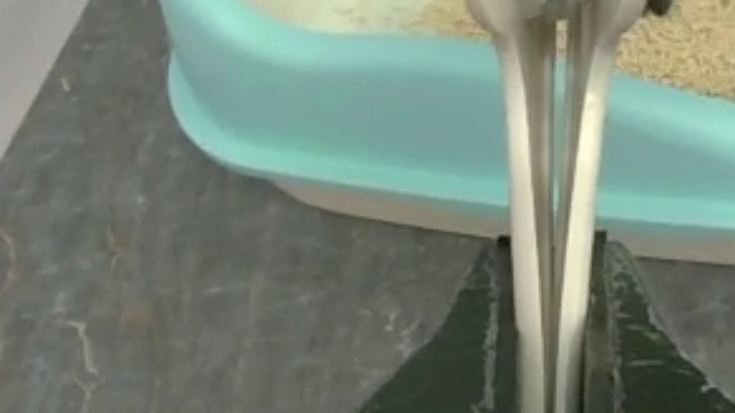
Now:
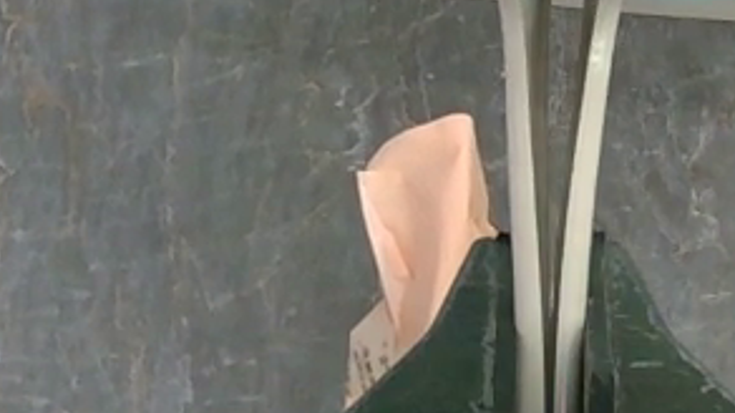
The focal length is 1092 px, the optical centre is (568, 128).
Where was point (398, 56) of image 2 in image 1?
[441, 290]
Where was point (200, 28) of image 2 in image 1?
[274, 262]
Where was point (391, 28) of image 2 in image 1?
[435, 265]
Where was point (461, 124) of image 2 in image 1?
hidden
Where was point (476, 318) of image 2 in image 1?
on the gripper
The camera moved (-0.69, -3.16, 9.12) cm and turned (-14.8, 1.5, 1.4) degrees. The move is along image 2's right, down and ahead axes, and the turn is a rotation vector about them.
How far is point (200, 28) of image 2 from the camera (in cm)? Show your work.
Match in image 1: (274, 262)
Lens distortion: small
Corrected for the turn = (274, 262) rotated by (14.8, -1.5, -1.4) degrees = (243, -14)
Disparity in x = 243 - 200 = 43 px
Pixels from centre = 243 - 568 = -325 px
Depth = (focal length * move right - pixels from centre * move ahead) / disparity = (1092 * (-0.69) - (-325) * 9.12) / 43 = (-753.48 - (-2964)) / 43 = 2210.52 / 43 = 51.4 cm
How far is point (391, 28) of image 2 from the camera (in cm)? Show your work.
Match in image 1: (435, 265)
Lens distortion: small
Corrected for the turn = (435, 265) rotated by (14.8, -1.5, -1.4) degrees = (406, -15)
Disparity in y = -15 - 28 = -43 px
Pixels from centre = -15 - 128 = -143 px
Depth = (focal length * move down - pixels from centre * move ahead) / disparity = (1092 * (-3.16) - (-143) * 9.12) / (-43) = (-3450.72 - (-1304.16)) / (-43) = -2146.56 / (-43) = 49.9 cm
